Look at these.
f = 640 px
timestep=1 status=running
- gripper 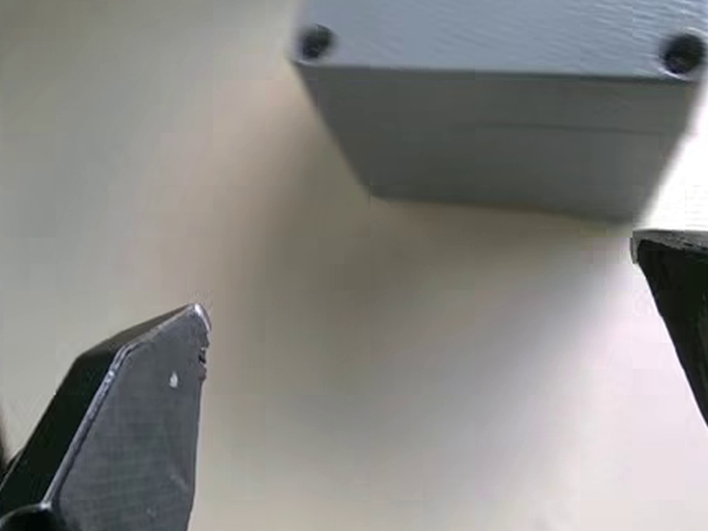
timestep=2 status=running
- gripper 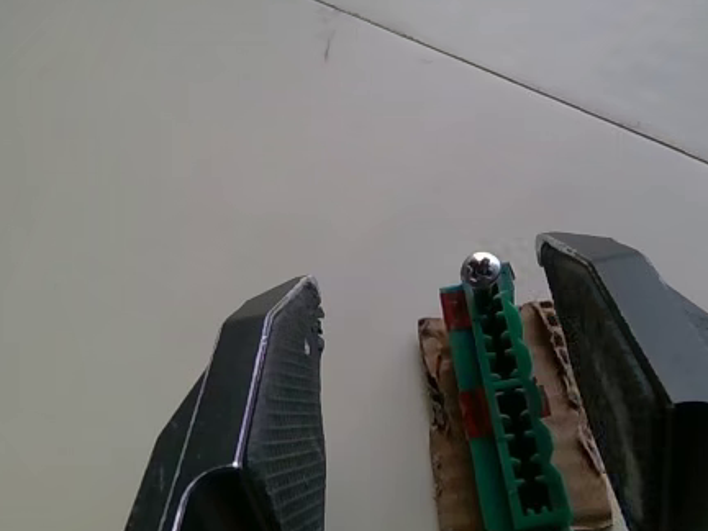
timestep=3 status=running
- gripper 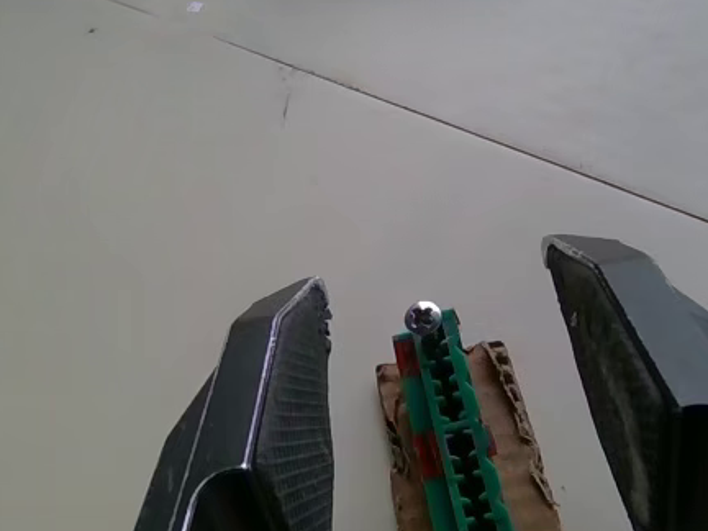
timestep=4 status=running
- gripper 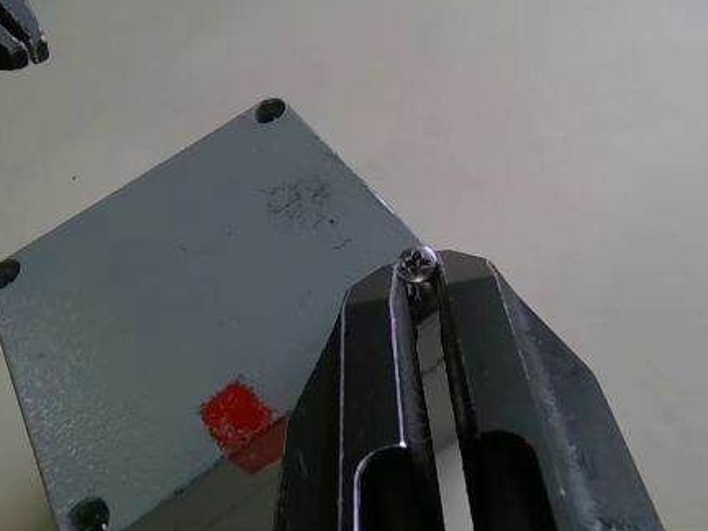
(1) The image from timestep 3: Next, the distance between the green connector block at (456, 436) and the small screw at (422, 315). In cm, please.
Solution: 2.1 cm.
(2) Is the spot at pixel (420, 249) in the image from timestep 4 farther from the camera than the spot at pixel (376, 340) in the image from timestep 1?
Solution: No.
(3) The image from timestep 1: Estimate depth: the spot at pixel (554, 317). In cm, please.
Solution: 15.5 cm.
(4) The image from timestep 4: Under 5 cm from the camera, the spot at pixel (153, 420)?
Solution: No.
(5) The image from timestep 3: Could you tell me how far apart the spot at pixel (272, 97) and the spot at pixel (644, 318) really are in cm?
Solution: 13.8 cm.
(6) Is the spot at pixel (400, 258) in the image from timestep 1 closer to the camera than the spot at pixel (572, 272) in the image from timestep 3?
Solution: No.
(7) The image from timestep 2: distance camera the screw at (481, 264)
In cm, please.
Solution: 10.9 cm.
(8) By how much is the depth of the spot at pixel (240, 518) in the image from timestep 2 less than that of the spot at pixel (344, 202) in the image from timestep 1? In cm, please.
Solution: 11.7 cm.
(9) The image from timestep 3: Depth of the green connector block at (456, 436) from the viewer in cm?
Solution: 10.7 cm.
